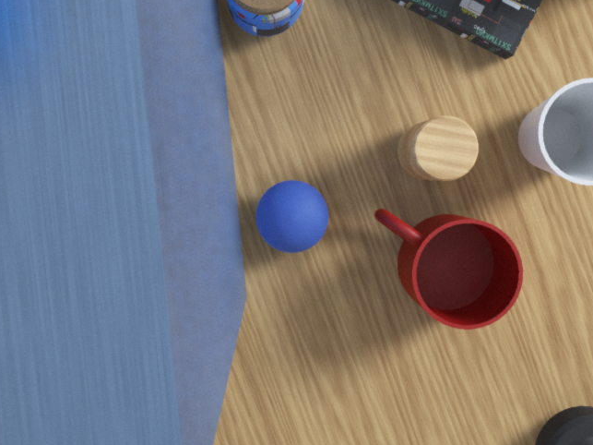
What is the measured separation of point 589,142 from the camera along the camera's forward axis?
72.5 centimetres

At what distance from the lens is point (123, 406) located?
0.810 feet

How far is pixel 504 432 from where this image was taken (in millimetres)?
756

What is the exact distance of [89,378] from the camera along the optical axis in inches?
9.69

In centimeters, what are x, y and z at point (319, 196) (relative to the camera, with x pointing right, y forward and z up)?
(1.8, 70.3, 2.0)

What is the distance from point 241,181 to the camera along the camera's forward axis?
0.740m

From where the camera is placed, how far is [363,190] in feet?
2.437

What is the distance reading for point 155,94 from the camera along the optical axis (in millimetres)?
264

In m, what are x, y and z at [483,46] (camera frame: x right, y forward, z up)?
(0.149, 0.732, 0.140)

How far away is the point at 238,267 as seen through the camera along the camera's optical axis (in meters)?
0.652

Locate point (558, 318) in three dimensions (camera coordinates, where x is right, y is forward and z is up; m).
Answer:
(0.213, 0.752, -0.078)

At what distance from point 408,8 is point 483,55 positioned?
71 millimetres

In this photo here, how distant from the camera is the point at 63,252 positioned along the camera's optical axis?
0.801 ft
